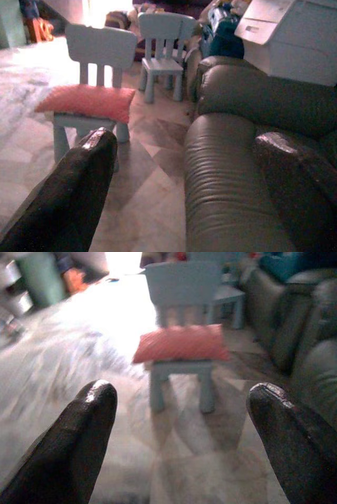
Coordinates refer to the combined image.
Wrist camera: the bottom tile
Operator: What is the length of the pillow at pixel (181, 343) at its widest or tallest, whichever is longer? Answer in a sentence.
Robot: Tip to tip, the pillow at pixel (181, 343) measures about 0.395 m.
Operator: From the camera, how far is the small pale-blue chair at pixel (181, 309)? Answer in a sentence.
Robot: The camera is separated from the small pale-blue chair at pixel (181, 309) by 1.110 m.
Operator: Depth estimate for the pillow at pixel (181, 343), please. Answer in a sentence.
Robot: The distance between the lens and the pillow at pixel (181, 343) is 0.977 m.
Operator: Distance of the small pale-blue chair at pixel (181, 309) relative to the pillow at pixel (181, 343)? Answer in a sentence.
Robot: Measured point to point, the pillow at pixel (181, 343) and the small pale-blue chair at pixel (181, 309) are 0.236 m apart.
